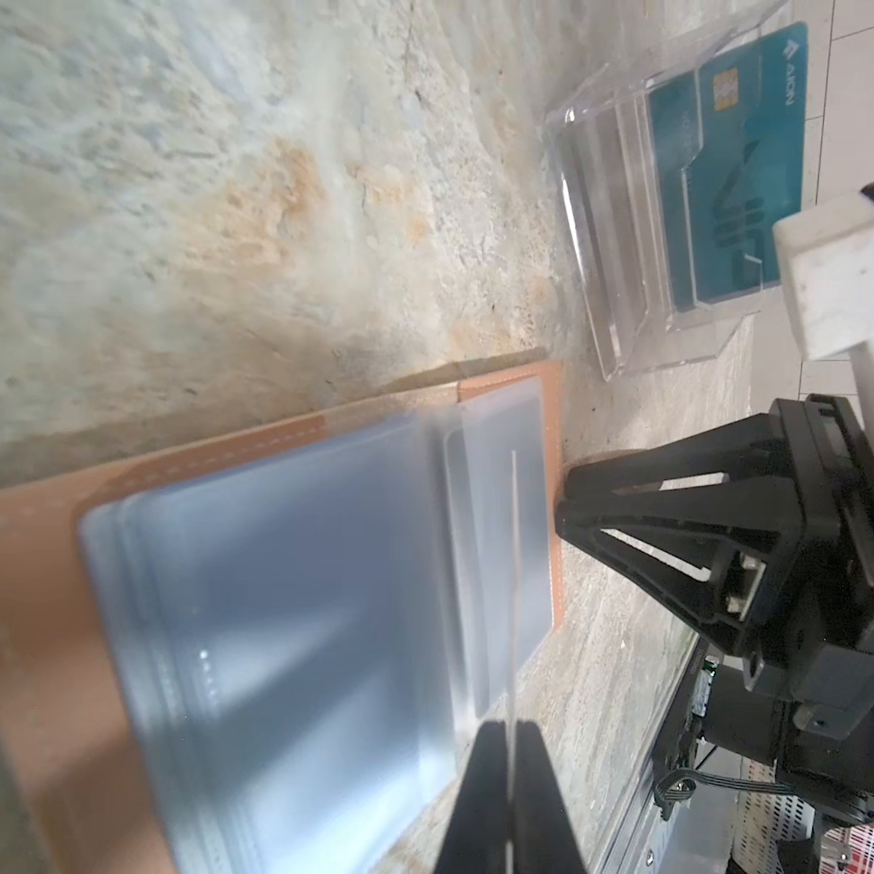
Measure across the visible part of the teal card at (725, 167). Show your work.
Physical size ~ 5.4 cm
Endpoints: (658, 171), (802, 163)
Size in pixels = sqrt((802 - 658)**2 + (171 - 163)**2) = 144 px
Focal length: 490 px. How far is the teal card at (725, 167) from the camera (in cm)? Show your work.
Depth = focal length * physical size / size in pixels = 490 * 5.4 / 144 = 18.4 cm
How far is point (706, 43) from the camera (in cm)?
17.4
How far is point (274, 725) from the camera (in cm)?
9.5
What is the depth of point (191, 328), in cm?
8.2
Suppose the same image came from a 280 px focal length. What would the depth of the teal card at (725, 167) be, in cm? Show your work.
Depth = focal length * physical size / size in pixels = 280 * 5.4 / 144 = 10.5 cm
